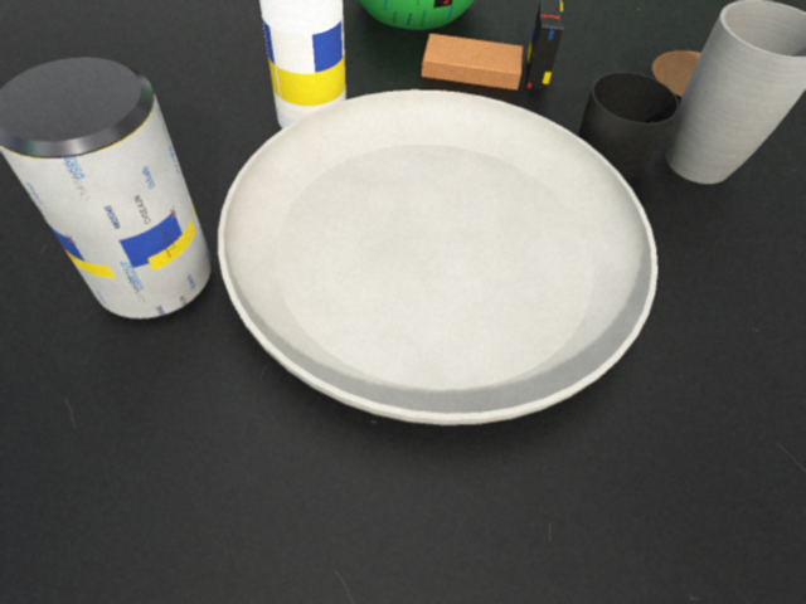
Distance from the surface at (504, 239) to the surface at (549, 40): 176mm
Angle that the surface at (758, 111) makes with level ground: 88°
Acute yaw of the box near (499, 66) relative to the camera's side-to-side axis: 9°
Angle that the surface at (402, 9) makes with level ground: 69°
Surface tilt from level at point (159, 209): 90°
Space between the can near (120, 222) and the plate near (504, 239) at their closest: 9mm
